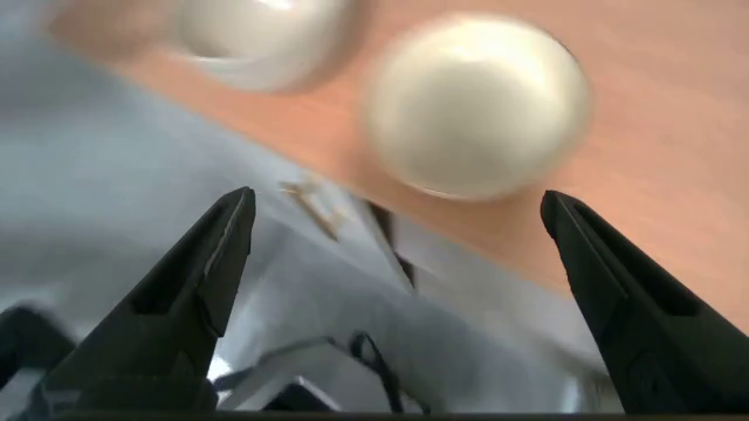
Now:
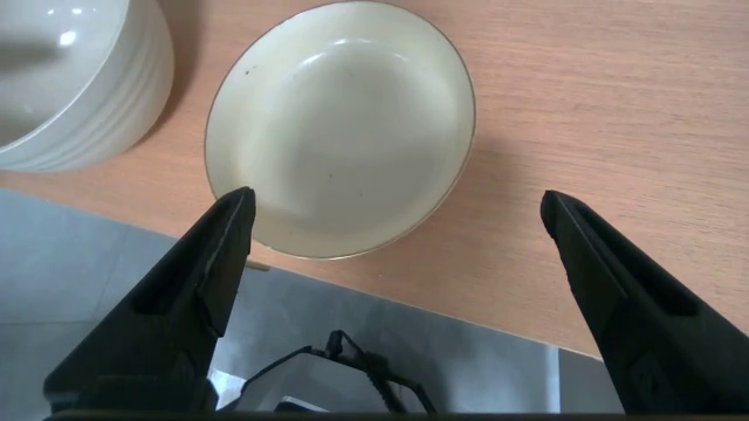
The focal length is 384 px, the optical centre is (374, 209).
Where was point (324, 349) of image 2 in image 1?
[345, 344]
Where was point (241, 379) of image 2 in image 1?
[258, 354]
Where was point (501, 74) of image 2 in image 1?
[605, 102]
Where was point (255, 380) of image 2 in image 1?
[272, 358]
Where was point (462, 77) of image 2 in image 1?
[577, 94]
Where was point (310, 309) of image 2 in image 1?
[339, 304]
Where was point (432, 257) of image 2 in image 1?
[521, 223]
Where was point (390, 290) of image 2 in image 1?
[482, 240]
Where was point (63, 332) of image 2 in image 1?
[139, 252]
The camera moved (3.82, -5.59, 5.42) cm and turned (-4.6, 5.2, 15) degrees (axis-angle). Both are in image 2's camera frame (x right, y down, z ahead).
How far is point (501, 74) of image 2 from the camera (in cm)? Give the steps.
Match in image 1: (605, 102)
Lens distortion: small
Corrected for the turn = (605, 102) rotated by (4.6, -5.2, -15) degrees = (528, 22)
Shift in y = 22 - 74 = -52 px
Pixels from centre = 22 - 209 = -187 px
Depth = (focal length × move down - pixels from centre × move ahead) / shift = (384 × (-5.59) - (-187) × 5.42) / (-52) = (-2146.56 - (-1013.54)) / (-52) = -1133.02 / (-52) = 21.8 cm
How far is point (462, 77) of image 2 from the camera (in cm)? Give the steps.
Match in image 1: (577, 94)
Lens distortion: small
Corrected for the turn = (577, 94) rotated by (4.6, -5.2, -15) degrees = (501, 21)
Shift in y = 21 - 77 = -56 px
Pixels from centre = 21 - 209 = -188 px
Depth = (focal length × move down - pixels from centre × move ahead) / shift = (384 × (-5.59) - (-188) × 5.42) / (-56) = (-2146.56 - (-1018.96)) / (-56) = -1127.6 / (-56) = 20.1 cm
